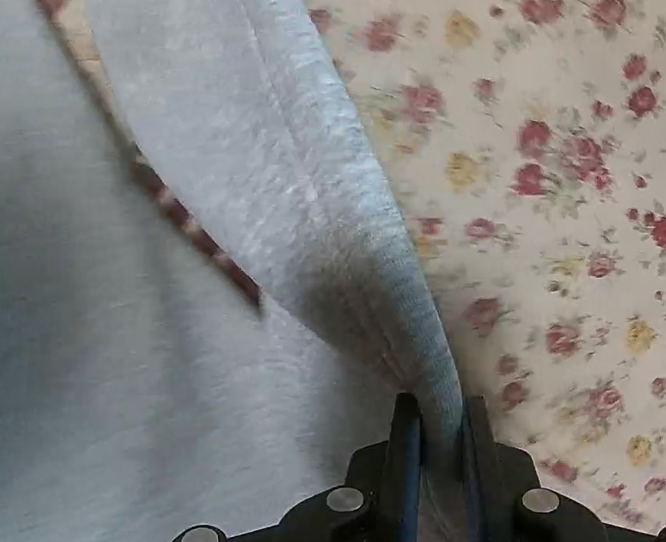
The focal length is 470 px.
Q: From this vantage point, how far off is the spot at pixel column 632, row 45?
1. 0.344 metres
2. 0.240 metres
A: 2
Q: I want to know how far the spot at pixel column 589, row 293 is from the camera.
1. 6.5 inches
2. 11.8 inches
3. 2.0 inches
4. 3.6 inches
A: 2
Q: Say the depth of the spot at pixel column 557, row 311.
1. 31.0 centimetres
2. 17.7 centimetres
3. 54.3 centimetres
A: 1
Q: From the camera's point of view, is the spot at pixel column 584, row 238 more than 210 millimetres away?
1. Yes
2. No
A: 1
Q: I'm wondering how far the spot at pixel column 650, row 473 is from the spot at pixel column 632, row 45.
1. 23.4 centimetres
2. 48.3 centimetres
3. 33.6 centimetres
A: 3
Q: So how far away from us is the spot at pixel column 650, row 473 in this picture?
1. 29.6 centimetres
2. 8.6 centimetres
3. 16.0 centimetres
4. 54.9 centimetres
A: 1
